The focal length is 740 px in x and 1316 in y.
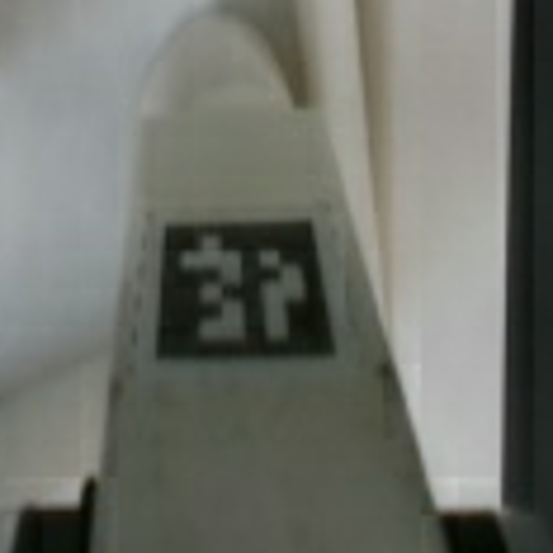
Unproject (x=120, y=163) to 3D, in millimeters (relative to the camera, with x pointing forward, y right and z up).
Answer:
(148, -32, 13)

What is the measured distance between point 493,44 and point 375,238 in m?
0.027

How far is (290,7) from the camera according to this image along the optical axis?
5.77 inches

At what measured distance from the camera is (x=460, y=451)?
0.146 metres

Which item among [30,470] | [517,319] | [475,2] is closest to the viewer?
[475,2]

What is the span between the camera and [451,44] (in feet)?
0.413

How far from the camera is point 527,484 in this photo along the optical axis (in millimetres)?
186

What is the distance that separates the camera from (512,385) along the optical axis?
17.9 centimetres

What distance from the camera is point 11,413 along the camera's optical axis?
15.4cm

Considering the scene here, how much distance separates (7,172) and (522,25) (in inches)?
4.18

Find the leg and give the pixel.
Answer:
(243, 262)

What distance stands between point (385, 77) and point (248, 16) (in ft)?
0.105

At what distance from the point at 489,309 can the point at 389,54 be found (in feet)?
0.110

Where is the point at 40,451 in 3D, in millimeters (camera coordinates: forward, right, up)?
(149, -47, -20)

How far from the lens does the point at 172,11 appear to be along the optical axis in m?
0.143

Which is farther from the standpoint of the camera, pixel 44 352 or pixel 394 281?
pixel 44 352

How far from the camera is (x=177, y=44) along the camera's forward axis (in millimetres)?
143
